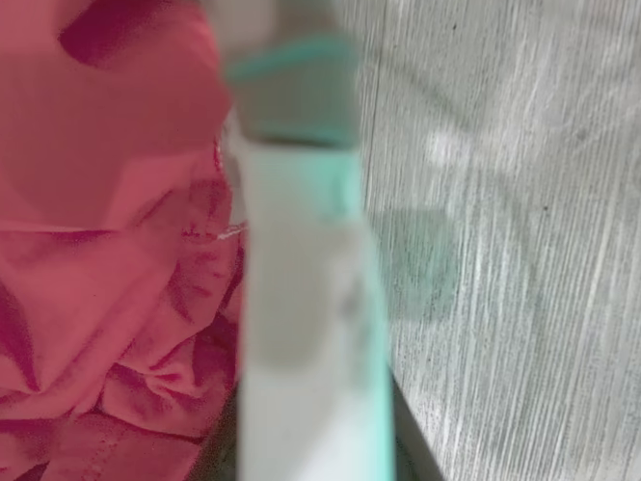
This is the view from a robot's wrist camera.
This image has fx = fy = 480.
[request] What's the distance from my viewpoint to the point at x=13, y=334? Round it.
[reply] It's roughly 0.16 metres from the lens.
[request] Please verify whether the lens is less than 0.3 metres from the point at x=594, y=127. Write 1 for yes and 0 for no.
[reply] 1
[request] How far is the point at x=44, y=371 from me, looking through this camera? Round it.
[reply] Maybe 0.16 metres.
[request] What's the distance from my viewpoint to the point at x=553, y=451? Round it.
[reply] I'd say 0.20 metres.
